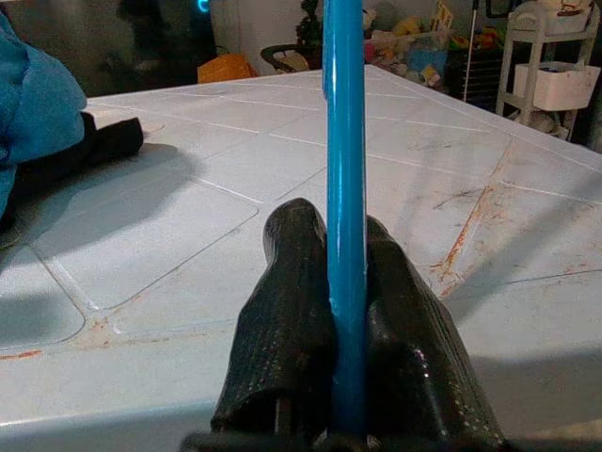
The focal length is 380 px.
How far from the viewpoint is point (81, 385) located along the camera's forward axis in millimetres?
138

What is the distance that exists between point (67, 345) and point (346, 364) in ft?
0.419

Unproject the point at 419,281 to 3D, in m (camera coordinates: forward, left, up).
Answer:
(0.071, -0.022, -0.011)

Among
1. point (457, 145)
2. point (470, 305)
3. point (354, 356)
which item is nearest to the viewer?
point (354, 356)

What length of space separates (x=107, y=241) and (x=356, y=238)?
0.654ft

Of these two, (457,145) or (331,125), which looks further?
(457,145)

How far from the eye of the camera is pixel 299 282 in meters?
0.065

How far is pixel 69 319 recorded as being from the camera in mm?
157

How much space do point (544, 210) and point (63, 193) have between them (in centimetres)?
35.4

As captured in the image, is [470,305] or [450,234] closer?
[470,305]

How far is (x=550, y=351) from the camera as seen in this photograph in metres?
0.140

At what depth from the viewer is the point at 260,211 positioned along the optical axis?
25.0 centimetres

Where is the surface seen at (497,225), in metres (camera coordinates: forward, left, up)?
(0.230, -0.118, -0.002)

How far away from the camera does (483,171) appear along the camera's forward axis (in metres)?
0.292

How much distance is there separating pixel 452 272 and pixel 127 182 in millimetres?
251

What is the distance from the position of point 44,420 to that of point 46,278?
8.6 centimetres

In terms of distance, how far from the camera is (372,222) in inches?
3.72

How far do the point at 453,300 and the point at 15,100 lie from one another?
301mm

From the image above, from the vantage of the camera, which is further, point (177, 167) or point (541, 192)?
point (177, 167)

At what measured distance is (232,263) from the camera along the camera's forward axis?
0.194m

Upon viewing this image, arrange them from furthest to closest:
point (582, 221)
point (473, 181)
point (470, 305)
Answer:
point (473, 181), point (582, 221), point (470, 305)

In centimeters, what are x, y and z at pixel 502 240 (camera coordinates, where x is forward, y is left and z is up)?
(21.8, -11.5, -1.1)

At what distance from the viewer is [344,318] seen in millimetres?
62
